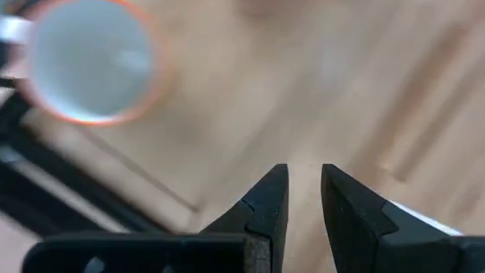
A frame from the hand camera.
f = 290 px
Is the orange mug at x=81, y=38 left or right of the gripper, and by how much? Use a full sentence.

With respect to the gripper tips, the lateral displacement of the orange mug at x=81, y=38 is 146 mm to the left.

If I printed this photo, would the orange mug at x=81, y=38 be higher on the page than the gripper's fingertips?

Yes.

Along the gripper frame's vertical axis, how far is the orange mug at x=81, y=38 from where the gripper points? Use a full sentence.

The gripper's vertical error to the orange mug at x=81, y=38, expressed in its own frame, is 45 mm up.

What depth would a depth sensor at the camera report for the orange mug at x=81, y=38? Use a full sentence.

The distance from the camera to the orange mug at x=81, y=38 is 193 mm.

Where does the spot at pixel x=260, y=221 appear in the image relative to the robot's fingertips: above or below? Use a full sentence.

In the image, the spot at pixel x=260, y=221 is below the robot's fingertips.

